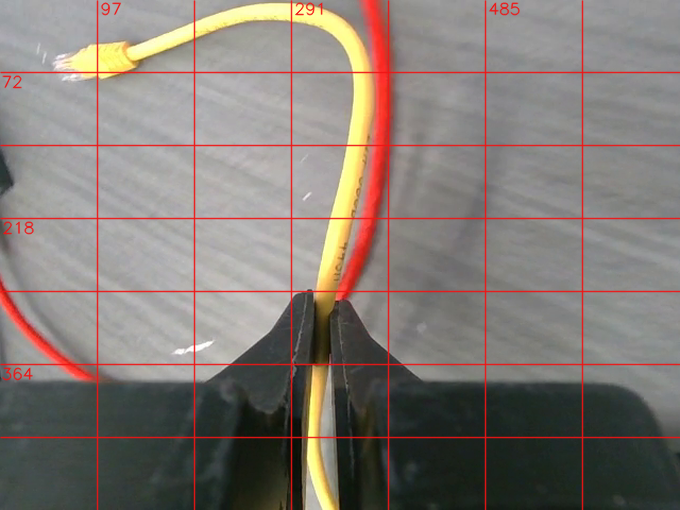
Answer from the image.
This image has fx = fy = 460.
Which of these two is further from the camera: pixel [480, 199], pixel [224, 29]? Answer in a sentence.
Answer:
Of pixel [480, 199] and pixel [224, 29], the more distant from the viewpoint is pixel [224, 29].
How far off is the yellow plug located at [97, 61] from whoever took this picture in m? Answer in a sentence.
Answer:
The range from the camera to the yellow plug located at [97, 61] is 0.221 meters.
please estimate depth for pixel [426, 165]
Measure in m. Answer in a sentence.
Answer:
The camera sees pixel [426, 165] at a depth of 0.170 meters.
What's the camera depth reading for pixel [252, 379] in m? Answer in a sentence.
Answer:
Pixel [252, 379] has a depth from the camera of 0.082 meters.
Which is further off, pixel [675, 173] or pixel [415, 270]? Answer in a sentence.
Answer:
When pixel [675, 173] and pixel [415, 270] are compared by camera distance, the farther is pixel [415, 270].
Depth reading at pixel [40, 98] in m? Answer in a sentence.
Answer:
The depth of pixel [40, 98] is 0.246 meters.
